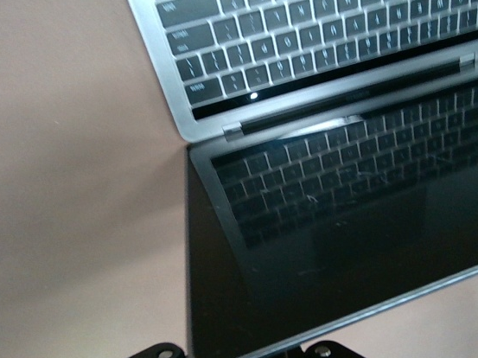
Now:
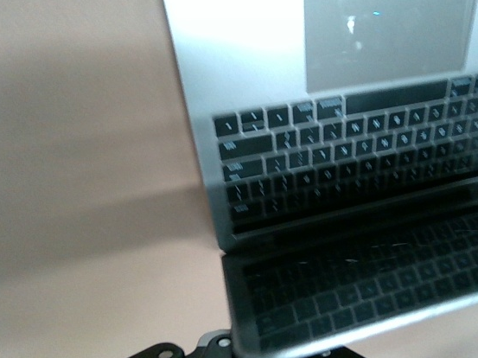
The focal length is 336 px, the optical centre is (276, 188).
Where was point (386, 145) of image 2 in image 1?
[349, 3]
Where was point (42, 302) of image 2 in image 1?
[9, 206]
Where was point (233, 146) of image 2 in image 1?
[173, 7]
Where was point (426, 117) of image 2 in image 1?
out of view
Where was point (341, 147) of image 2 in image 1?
[297, 6]
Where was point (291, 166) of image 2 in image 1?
[244, 32]
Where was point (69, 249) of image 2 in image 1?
[23, 143]
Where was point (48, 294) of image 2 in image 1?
[13, 197]
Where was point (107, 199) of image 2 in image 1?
[50, 80]
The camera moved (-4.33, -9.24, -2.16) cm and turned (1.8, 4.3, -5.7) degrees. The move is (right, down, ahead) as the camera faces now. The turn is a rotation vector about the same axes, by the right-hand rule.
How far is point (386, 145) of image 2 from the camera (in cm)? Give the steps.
Same point in image 1: (349, 3)
Lens distortion: small
Without the rotation = (349, 3) rotated by (-1.8, -4.3, 5.7) degrees = (339, 26)
Disparity in y = 26 - 145 = -119 px
Pixels from centre = 26 - 188 = -162 px
Depth = (focal length * move down - pixels from centre * move ahead) / disparity = (336 * (-9.24) - (-162) * (-2.16)) / (-119) = (-3104.64 - 349.92) / (-119) = -3454.56 / (-119) = 29.0 cm
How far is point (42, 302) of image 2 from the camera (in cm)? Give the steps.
Same point in image 1: (9, 206)
Lens distortion: small
Without the rotation = (9, 206) rotated by (-1.8, -4.3, 5.7) degrees = (-36, 188)
Disparity in y = 188 - 302 = -114 px
Pixels from centre = 188 - 188 = 0 px
Depth = (focal length * move down - pixels from centre * move ahead) / disparity = (336 * (-9.24) - 0 * (-2.16)) / (-114) = (-3104.64 - 0) / (-114) = -3104.64 / (-114) = 27.2 cm
